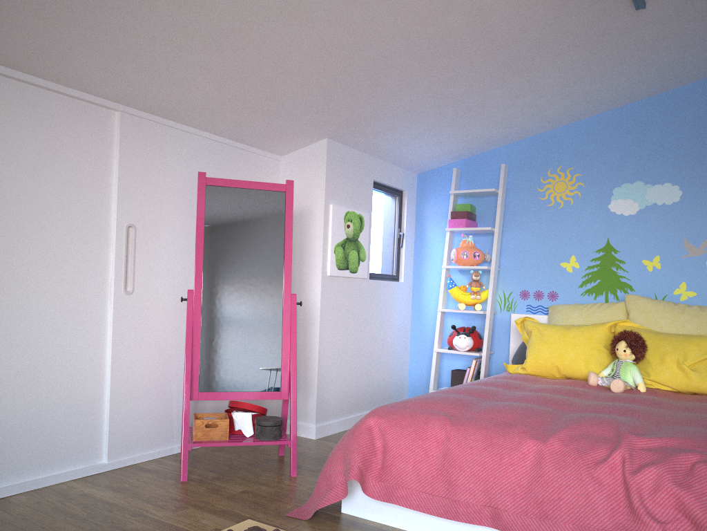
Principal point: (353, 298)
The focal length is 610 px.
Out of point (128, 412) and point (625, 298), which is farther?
point (625, 298)

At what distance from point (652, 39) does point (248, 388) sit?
2697 mm

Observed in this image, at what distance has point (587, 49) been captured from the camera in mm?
3091

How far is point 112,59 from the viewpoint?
253cm

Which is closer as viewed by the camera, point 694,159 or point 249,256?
point 249,256

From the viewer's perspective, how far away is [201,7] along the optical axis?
228cm

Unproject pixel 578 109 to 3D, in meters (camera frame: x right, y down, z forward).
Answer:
(1.44, -1.21, 3.90)

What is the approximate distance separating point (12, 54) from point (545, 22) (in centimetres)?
225

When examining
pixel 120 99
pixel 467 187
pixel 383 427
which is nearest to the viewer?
pixel 383 427

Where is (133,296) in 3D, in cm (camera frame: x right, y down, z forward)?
(-109, -1, 304)

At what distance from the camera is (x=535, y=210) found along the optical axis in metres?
4.25

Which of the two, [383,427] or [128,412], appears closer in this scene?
[383,427]

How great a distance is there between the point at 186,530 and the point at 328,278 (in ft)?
6.19

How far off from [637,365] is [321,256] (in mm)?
1883

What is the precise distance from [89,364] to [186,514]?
3.00 feet

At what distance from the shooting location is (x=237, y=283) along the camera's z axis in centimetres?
310

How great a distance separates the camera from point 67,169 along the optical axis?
2743 millimetres

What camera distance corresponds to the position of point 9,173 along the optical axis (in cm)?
253

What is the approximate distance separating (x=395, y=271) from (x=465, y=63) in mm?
1857

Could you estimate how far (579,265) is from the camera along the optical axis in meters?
4.08

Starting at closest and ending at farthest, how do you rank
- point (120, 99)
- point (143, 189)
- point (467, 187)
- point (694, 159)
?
point (120, 99) → point (143, 189) → point (694, 159) → point (467, 187)

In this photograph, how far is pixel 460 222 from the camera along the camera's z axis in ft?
14.1

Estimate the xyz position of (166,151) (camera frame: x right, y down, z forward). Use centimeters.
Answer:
(-97, -76, 318)
